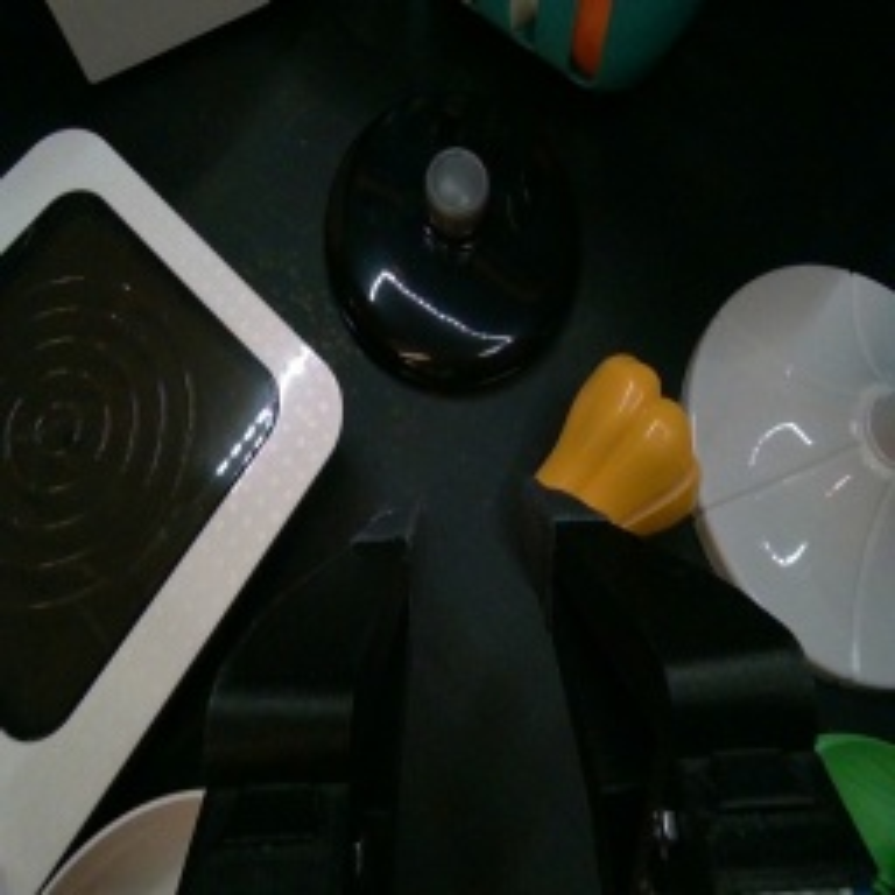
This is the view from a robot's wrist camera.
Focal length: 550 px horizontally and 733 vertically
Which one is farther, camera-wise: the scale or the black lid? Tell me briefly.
the black lid

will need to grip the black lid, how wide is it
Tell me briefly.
It's about 0.106 meters across.

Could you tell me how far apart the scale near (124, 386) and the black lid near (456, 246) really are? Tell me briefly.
It's about 0.129 meters.

